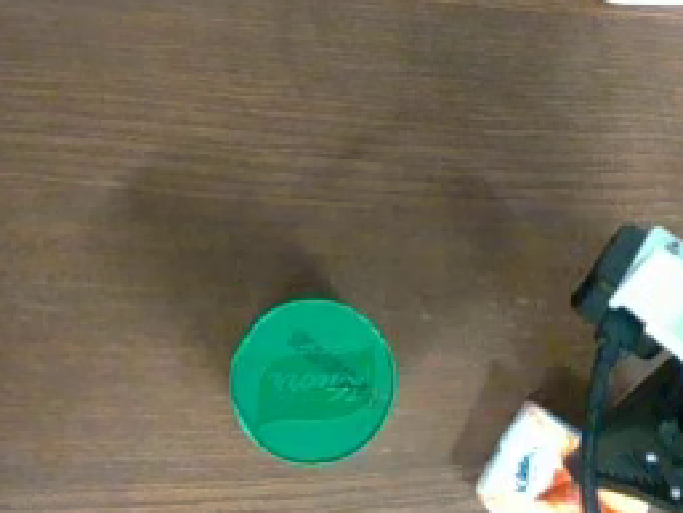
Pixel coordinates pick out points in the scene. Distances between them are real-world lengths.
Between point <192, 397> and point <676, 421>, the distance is 221 mm.
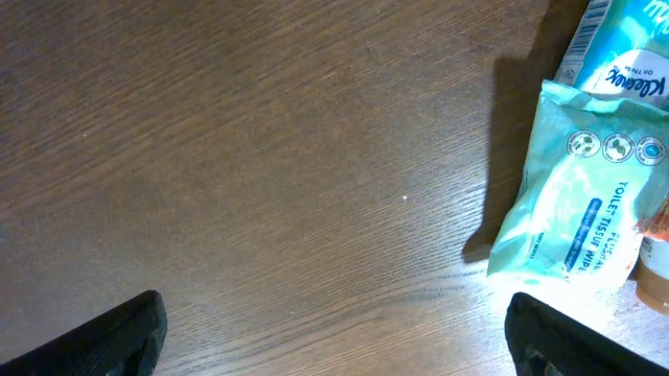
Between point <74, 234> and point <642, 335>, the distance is 412 mm.
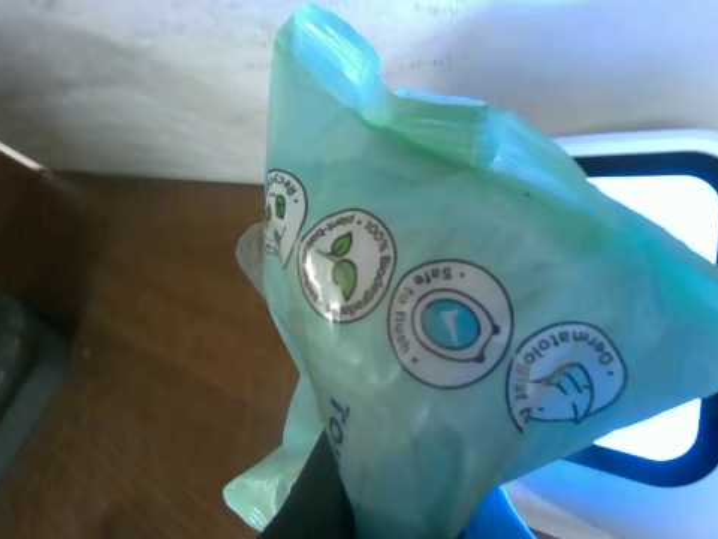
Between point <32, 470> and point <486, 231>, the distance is 448 mm.
